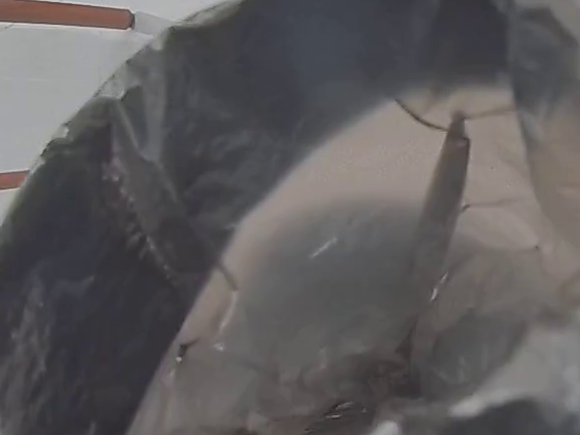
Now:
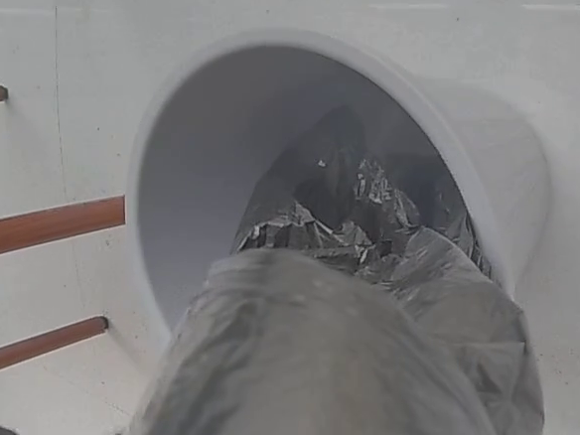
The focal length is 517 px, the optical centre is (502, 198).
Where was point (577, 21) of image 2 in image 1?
out of view
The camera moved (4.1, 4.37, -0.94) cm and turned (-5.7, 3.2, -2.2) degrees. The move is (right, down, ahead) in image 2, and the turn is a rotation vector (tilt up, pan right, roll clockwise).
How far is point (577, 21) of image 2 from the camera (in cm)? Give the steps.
Match in image 1: out of view, so can't triangulate
Depth by eye ≈ 40.4 cm
